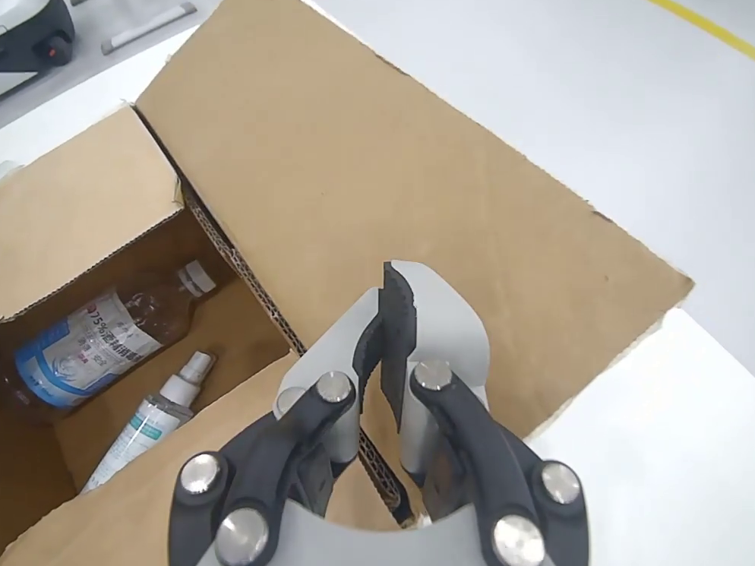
Compute the depth of the small white bottle in camera coordinates. Measure in cm.
Answer: Around 27.6 centimeters
What does the blue-and-white label at (96, 345) measure across in cm?
Answer: Around 6.2 centimeters
How long is the blue-and-white label at (96, 345) at its longest point in cm?
Answer: Around 9.0 centimeters
Distance of the blue-and-white label at (96, 345) from the lens in cm?
Answer: Around 28.0 centimeters
